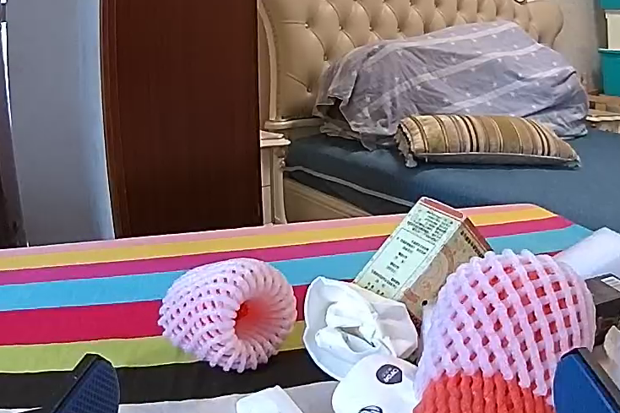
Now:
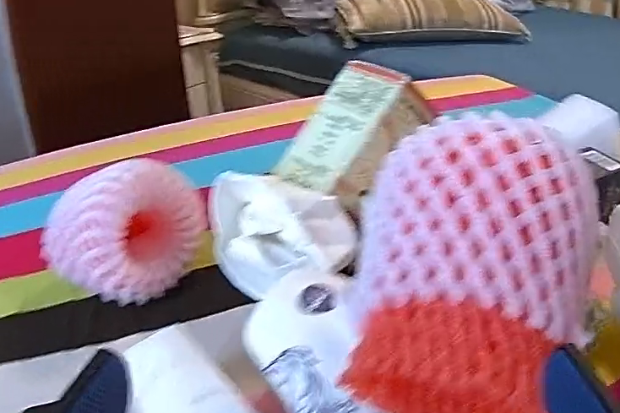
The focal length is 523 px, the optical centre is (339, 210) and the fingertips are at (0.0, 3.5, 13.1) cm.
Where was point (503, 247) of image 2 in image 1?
[522, 343]
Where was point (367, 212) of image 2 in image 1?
[429, 316]
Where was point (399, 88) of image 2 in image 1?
[459, 223]
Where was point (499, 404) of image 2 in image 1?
out of view
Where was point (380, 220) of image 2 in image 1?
[440, 320]
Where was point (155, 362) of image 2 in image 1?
[259, 412]
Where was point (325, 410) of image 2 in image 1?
out of view
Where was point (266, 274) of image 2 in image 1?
[345, 358]
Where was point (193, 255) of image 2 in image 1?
[284, 339]
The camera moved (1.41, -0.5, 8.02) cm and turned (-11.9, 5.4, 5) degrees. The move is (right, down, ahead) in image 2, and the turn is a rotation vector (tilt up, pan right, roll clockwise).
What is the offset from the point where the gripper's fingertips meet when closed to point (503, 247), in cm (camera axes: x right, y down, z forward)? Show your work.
In image 1: (522, 343)
Lens distortion: too large to triangulate
Depth by eye ≈ 15.1 cm
Right of the camera ≈ 4.9 cm
Down from the camera ≈ 1.1 cm
From the fingertips = (right, down, depth) - fingertips = (4.9, 1.1, 15.1) - (0.0, 3.5, 13.1) = (4.9, -2.4, 2.0) cm
Would the fingertips close on that exact spot? no
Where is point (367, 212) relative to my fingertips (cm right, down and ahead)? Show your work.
In image 1: (429, 316)
Lens distortion: too large to triangulate
Depth by eye ≈ 17.8 cm
Right of the camera = (x - centre x) * depth / focal length = (367 - 339) * 17.8 / 523 = 1.0 cm
Down from the camera = (y - centre y) * depth / focal length = (212 - 210) * 17.8 / 523 = 0.1 cm
From the fingertips = (right, down, depth) - fingertips = (1.0, 0.1, 17.8) - (0.0, 3.5, 13.1) = (1.0, -3.4, 4.7) cm
Would the fingertips close on that exact spot? no
